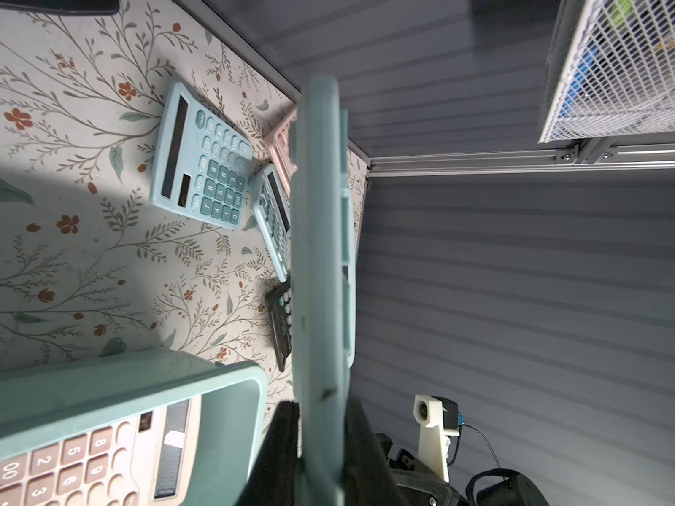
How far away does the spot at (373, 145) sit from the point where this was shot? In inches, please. 28.5 in.
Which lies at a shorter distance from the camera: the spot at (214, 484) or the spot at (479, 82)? The spot at (214, 484).
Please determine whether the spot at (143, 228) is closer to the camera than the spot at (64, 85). No.
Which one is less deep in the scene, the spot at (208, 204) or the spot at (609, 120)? The spot at (609, 120).
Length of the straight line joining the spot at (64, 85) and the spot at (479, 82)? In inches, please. 19.7 in.
